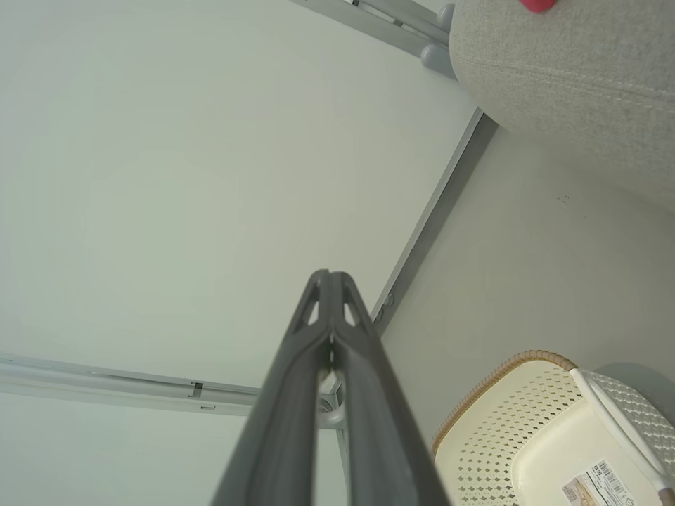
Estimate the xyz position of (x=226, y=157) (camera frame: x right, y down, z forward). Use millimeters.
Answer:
(-224, -193, 684)

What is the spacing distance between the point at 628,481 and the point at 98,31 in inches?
38.92

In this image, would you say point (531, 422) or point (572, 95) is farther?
point (531, 422)

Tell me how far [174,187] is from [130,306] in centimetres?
33.7

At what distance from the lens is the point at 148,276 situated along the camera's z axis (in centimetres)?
78.3

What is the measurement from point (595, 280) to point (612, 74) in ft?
1.314

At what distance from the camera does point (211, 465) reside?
76.4 centimetres

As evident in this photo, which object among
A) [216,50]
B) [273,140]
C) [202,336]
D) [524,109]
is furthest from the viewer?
[202,336]

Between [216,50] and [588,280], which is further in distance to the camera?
[216,50]

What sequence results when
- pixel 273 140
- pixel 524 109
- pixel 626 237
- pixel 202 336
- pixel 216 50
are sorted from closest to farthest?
pixel 524 109
pixel 626 237
pixel 216 50
pixel 273 140
pixel 202 336

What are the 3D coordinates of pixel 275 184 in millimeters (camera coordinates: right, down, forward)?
(-131, -145, 729)

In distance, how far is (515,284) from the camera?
63.0 cm

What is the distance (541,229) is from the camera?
1.977 ft

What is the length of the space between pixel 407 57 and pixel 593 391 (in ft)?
1.974

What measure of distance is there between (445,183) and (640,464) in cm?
60.7

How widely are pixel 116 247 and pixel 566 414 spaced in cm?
87.1

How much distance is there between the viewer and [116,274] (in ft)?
2.510

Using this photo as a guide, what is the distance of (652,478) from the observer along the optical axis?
0.263 m

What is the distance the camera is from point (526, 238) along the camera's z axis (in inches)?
24.65

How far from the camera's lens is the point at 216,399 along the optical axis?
0.943m

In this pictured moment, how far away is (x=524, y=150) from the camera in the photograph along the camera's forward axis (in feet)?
2.201

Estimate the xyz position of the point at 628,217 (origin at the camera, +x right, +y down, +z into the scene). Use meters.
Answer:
(0.394, -0.048, 0.476)

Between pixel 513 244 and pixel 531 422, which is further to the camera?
pixel 513 244
